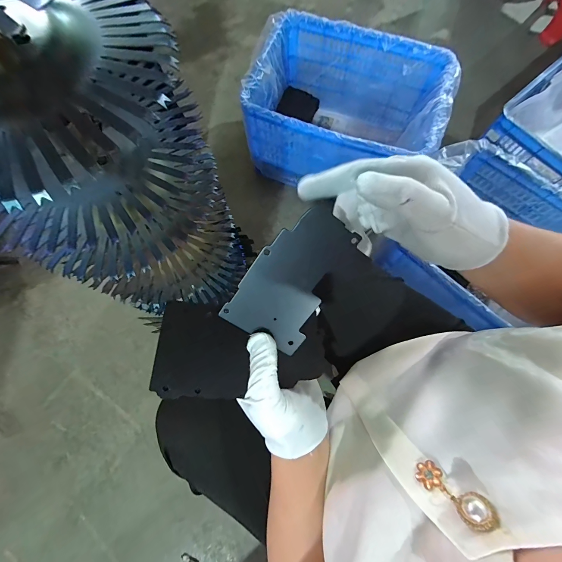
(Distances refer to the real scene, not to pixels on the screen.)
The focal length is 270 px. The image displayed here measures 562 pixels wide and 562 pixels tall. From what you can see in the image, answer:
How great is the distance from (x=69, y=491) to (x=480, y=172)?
131.0 cm

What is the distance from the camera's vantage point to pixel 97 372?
76.7 cm

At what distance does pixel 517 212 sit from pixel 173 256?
830mm

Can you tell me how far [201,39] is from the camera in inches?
43.46

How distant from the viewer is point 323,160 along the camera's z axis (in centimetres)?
72.6

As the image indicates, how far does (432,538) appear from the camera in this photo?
0.535ft

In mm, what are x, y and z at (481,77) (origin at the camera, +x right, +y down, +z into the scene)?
(833, -838, 1139)

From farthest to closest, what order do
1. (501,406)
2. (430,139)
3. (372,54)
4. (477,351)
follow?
1. (372,54)
2. (430,139)
3. (477,351)
4. (501,406)

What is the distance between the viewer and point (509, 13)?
3.896 ft

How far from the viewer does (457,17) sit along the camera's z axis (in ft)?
3.661

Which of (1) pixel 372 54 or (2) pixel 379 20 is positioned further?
(2) pixel 379 20

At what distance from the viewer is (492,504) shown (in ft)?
0.515

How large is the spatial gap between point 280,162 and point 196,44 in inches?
28.38

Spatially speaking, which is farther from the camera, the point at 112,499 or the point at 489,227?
the point at 112,499

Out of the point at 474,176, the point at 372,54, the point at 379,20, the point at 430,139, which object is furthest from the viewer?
the point at 379,20

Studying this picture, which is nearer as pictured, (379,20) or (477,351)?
(477,351)

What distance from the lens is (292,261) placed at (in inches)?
7.75

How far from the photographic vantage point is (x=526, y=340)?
199 mm

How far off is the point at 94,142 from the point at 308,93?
2.866 feet

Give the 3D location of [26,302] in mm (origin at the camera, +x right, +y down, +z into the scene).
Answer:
(-749, 67, 809)

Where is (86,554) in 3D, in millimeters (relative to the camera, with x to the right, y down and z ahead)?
(-488, 689, 664)

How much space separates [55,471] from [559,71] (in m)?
1.881

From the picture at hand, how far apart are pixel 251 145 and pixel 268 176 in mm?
96
